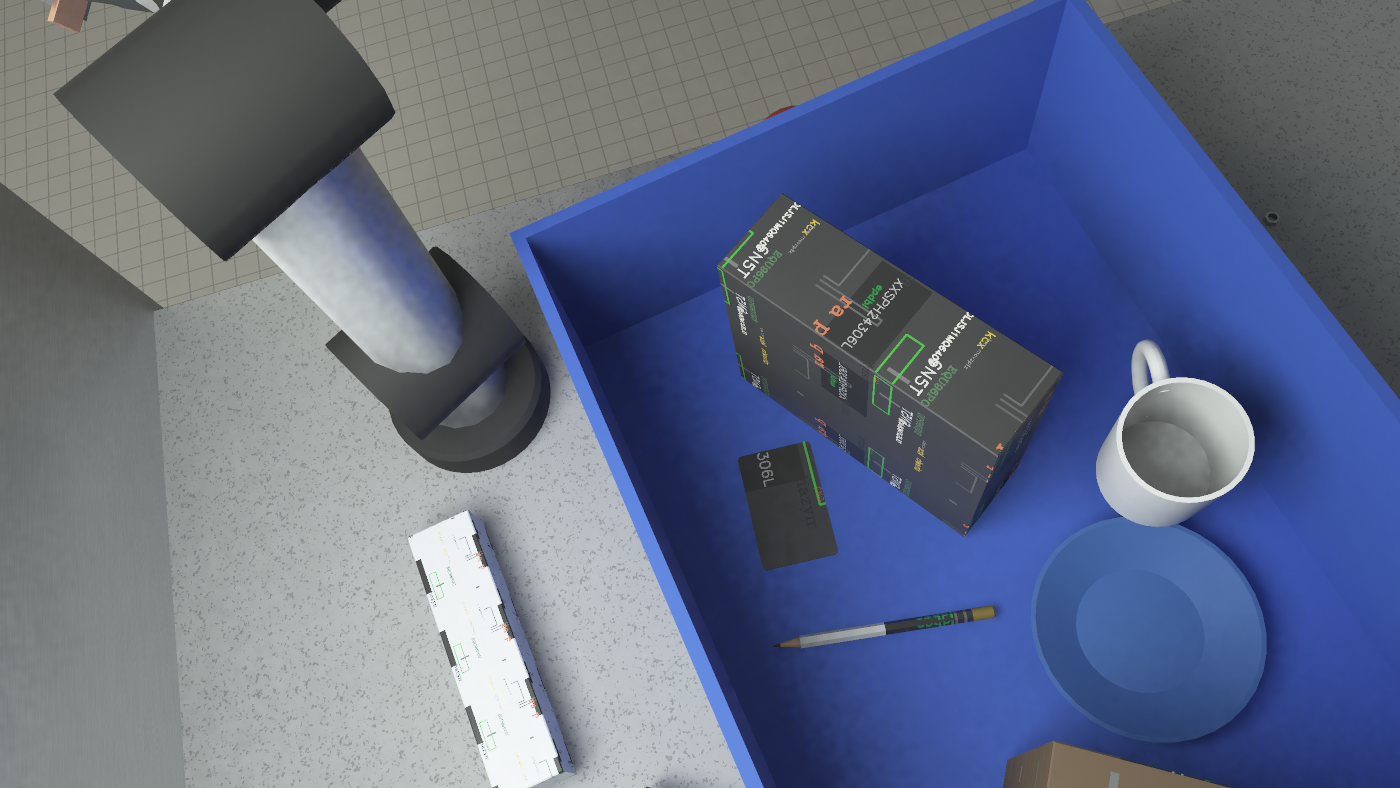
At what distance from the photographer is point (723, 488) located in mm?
770

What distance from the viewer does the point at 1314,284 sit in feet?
2.549

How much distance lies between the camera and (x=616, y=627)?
0.745 metres

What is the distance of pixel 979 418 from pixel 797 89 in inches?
53.40

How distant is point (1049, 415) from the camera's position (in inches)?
29.97

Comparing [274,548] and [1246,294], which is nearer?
[1246,294]

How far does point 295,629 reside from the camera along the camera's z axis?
77.3 centimetres

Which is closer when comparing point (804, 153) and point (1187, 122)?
point (804, 153)

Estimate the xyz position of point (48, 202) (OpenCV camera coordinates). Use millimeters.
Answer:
(-1184, -348, 1939)

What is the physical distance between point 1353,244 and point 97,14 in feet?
7.282

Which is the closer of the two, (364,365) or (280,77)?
(280,77)

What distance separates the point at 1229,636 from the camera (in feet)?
2.232

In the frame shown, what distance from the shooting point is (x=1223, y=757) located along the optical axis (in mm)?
665

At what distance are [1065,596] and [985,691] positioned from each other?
3.23 inches

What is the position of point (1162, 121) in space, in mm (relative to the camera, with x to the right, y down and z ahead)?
(282, -166, 651)

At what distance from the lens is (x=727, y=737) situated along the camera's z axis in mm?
545

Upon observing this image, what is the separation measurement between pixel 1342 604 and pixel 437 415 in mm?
602
